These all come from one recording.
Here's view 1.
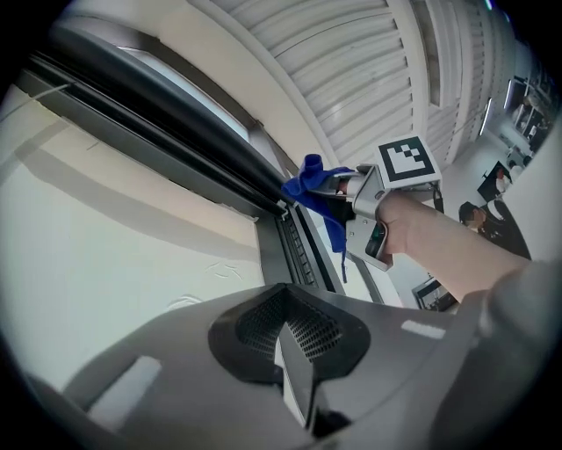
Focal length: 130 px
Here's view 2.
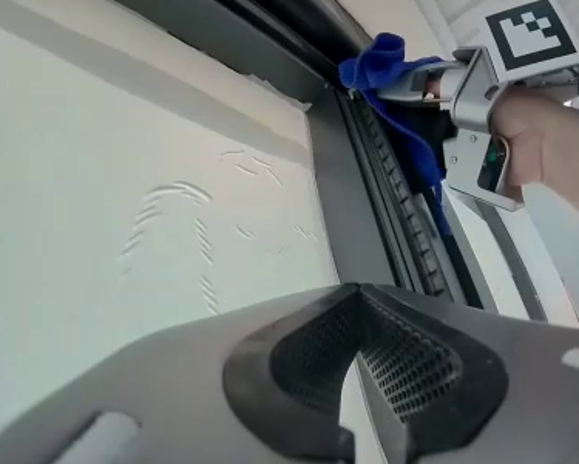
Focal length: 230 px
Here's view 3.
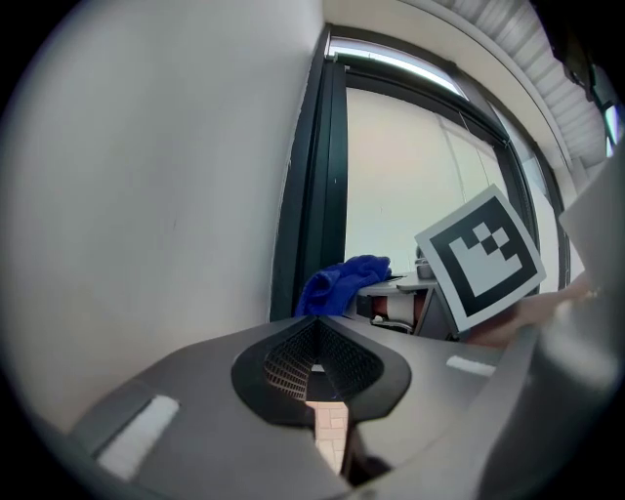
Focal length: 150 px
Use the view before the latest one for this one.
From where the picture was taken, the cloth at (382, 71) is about sixteen centimetres away.
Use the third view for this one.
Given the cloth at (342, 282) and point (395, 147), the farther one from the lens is point (395, 147).
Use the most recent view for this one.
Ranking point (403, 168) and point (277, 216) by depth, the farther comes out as point (403, 168).
